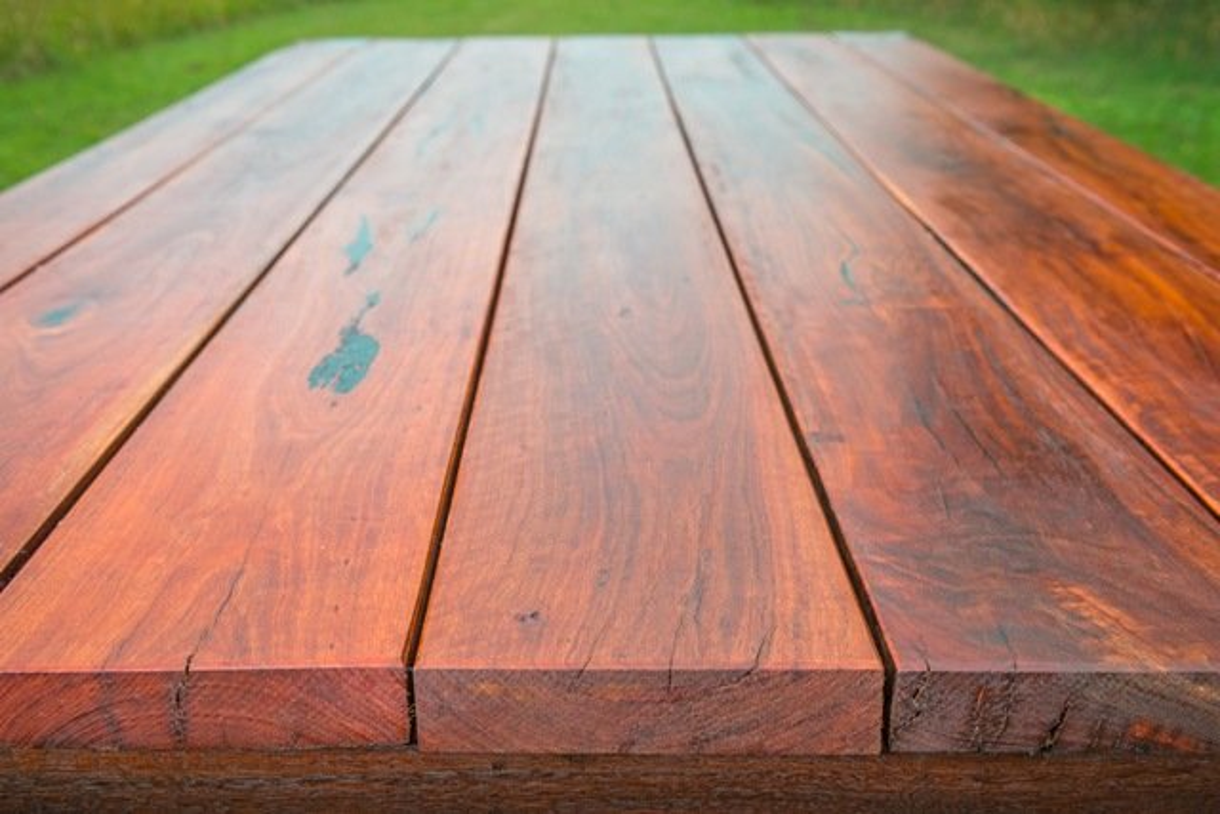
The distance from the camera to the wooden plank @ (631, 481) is 104.8 cm.
